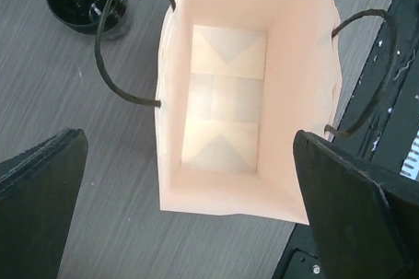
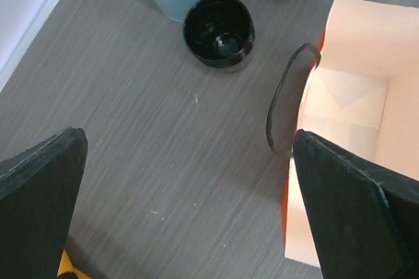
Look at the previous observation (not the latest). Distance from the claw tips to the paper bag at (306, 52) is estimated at 19.6 centimetres.
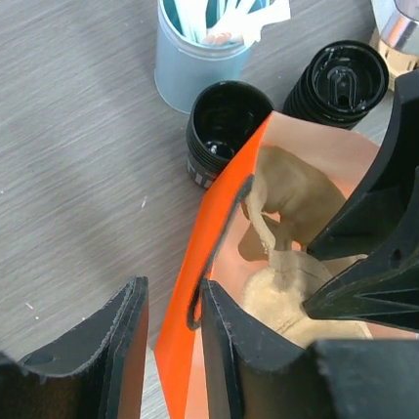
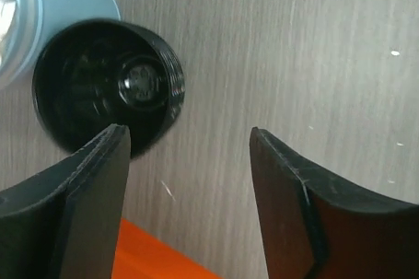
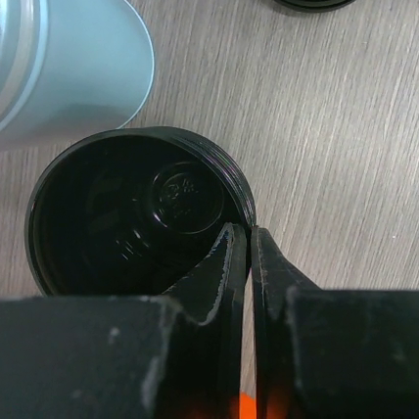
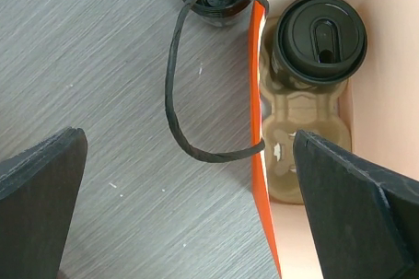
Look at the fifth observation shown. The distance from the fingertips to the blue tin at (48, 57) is 9.6 centimetres.
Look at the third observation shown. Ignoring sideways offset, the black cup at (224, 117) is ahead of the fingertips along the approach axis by 27.1 centimetres.
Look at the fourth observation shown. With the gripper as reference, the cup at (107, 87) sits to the left.
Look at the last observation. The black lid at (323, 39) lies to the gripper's right.
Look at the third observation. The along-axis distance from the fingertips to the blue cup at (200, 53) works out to 28.8 centimetres.
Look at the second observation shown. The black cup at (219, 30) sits 39.6 centimetres from the gripper's fingertips.
